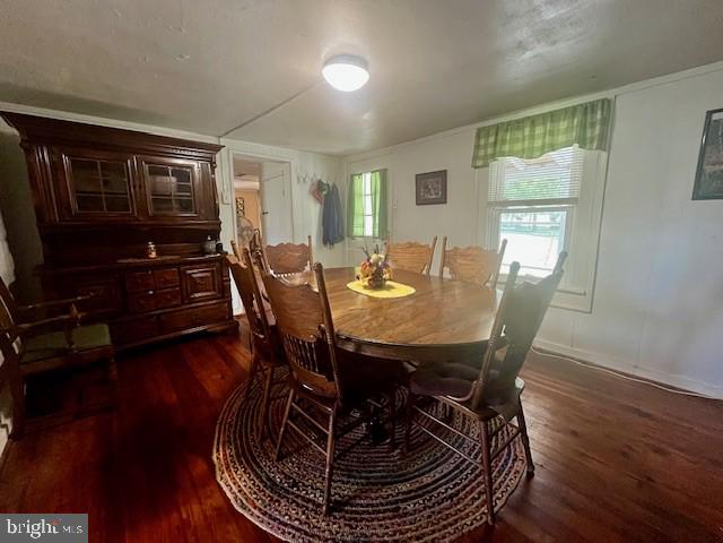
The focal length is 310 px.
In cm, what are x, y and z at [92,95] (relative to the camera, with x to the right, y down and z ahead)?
(-196, -127, 225)

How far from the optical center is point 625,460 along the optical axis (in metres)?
1.51

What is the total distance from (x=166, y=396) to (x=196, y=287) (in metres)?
1.15

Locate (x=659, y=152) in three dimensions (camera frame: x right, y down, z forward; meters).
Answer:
(2.04, -0.82, 2.12)

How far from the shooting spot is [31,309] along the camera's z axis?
6.12 feet

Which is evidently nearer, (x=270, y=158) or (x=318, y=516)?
(x=318, y=516)

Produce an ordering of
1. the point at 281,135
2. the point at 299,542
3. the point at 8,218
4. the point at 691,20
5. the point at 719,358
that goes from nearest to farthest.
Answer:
1. the point at 299,542
2. the point at 691,20
3. the point at 719,358
4. the point at 8,218
5. the point at 281,135

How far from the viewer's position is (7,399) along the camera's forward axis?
1755 millimetres

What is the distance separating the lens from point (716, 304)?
202cm

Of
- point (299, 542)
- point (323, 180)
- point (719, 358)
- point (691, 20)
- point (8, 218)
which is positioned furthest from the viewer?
point (323, 180)

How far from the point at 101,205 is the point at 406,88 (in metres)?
2.64

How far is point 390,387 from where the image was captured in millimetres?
1446

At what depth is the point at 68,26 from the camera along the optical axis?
145cm

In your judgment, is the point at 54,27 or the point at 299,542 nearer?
the point at 299,542

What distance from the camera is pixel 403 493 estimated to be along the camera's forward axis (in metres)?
1.35

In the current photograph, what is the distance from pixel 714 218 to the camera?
1.98m

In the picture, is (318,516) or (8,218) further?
(8,218)

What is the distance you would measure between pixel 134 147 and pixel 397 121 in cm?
232

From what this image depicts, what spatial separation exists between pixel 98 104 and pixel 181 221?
3.39 ft

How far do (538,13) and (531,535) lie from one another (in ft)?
7.14

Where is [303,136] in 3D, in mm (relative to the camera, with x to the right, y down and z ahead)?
(-648, -1503, 3451)

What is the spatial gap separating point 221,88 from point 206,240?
1.62 meters

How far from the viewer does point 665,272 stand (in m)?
2.18
